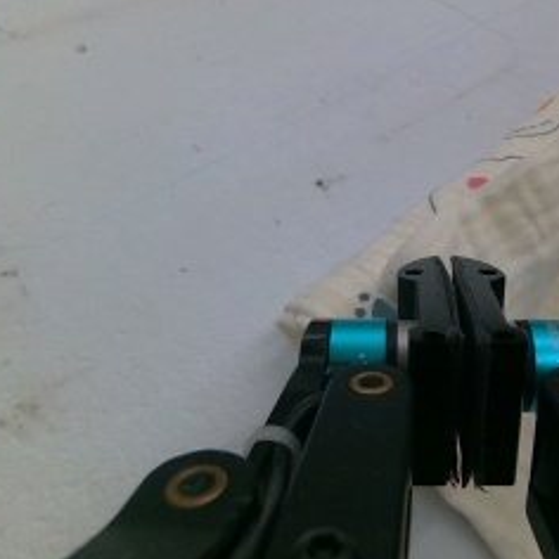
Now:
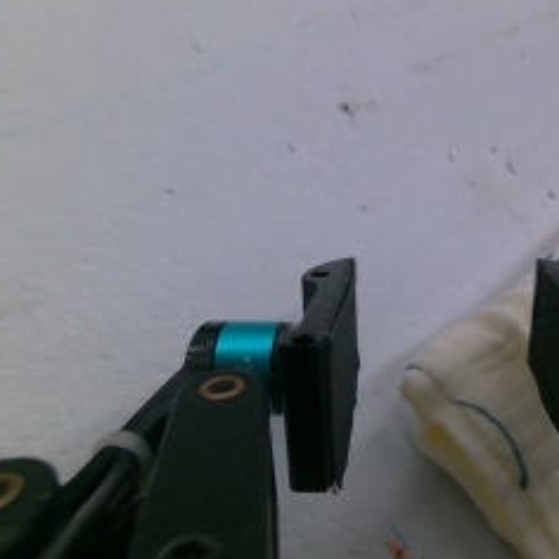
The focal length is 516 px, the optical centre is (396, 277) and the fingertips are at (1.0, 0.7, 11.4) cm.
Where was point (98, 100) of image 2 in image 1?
[122, 202]
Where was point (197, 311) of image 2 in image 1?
[212, 363]
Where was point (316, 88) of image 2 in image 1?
[295, 170]
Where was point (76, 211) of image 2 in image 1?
[113, 294]
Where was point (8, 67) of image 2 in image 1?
[51, 184]
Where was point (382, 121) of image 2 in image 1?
[351, 191]
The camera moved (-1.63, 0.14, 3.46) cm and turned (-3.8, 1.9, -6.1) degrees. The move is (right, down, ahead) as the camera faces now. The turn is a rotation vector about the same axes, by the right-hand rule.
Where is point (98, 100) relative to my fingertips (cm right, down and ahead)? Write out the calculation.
Same point in image 1: (122, 202)
Lens distortion: small
Without the rotation = (122, 202) rotated by (3.8, -1.9, 6.1) degrees = (107, 134)
Shift in y = 134 - 100 = 34 px
Pixels from centre = 134 - 277 = -143 px
Depth = (focal length × move down - pixels from centre × move ahead) / shift = (516 × 0.14 - (-143) × 3.46) / 34 = (72.24 - (-494.78)) / 34 = 567.02 / 34 = 16.7 cm
Right of the camera = (x - centre x) × depth / focal length = (98 - 396) × 16.7 / 516 = -9.6 cm
Down from the camera = (y - centre y) × depth / focal length = (100 - 277) × 16.7 / 516 = -5.7 cm
Offset = (right, down, depth) - fingertips = (-9.6, -5.7, 16.7) - (1.0, 0.7, 11.4) = (-10.6, -6.4, 5.3) cm
Is that point where the fingertips would close? no
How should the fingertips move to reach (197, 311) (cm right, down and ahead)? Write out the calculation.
Same point in image 1: (212, 363)
Lens distortion: small
Without the rotation = (212, 363) rotated by (3.8, -1.9, 6.1) degrees = (188, 308)
Shift in x = 188 - 197 = -9 px, too small to triangulate
Depth by eye ≈ 12.7 cm
Right of the camera = (x - centre x) × depth / focal length = (197 - 396) × 12.7 / 516 = -4.9 cm
Down from the camera = (y - centre y) × depth / focal length = (311 - 277) × 12.7 / 516 = 0.8 cm
Offset = (right, down, depth) - fingertips = (-4.9, 0.8, 12.7) - (1.0, 0.7, 11.4) = (-5.9, 0.1, 1.3) cm
Is that point where the fingertips would close? no
